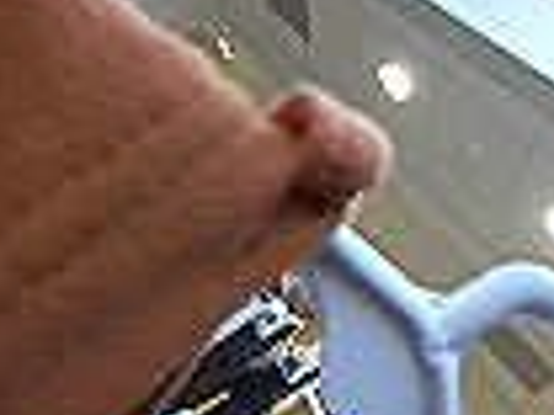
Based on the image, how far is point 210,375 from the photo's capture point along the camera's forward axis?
1130 millimetres

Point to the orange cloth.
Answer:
[50, 215]

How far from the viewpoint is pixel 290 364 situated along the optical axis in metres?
1.234

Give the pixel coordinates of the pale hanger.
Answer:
[492, 305]

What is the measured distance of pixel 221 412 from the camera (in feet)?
3.986

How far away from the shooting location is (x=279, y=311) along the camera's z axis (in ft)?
3.618

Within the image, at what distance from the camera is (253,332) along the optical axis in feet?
3.631
